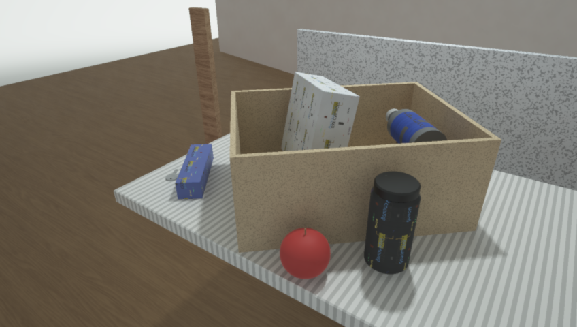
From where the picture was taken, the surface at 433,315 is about 49.1 centimetres away.
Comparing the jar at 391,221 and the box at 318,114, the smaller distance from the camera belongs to the jar.
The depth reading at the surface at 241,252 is 60.1 centimetres.
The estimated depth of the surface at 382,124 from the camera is 85.2 centimetres.
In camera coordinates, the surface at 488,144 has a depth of 56.2 centimetres.
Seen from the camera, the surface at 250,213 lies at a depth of 56.8 centimetres.
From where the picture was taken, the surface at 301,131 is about 67.2 centimetres away.
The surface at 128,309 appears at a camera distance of 148.9 centimetres.
